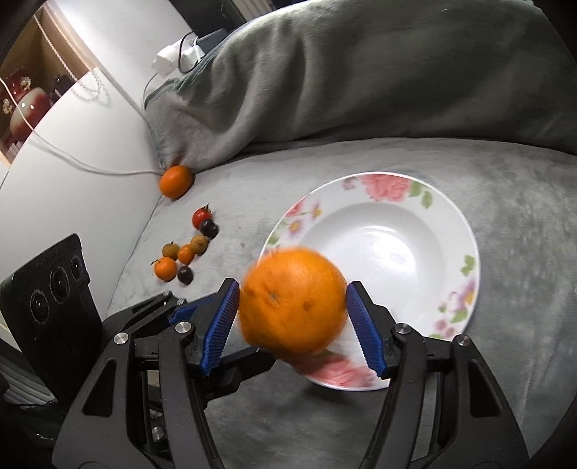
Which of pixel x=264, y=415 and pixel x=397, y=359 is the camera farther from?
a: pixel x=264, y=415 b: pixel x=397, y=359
a
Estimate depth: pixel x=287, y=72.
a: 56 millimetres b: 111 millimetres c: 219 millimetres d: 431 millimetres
c
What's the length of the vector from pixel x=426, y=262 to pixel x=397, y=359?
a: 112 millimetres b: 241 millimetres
a
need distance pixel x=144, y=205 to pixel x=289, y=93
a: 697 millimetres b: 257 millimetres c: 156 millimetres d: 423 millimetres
d
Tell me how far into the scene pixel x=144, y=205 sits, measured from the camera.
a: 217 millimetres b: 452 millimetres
b
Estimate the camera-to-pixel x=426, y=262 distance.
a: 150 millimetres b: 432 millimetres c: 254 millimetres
a
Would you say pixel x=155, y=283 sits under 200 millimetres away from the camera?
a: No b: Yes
a
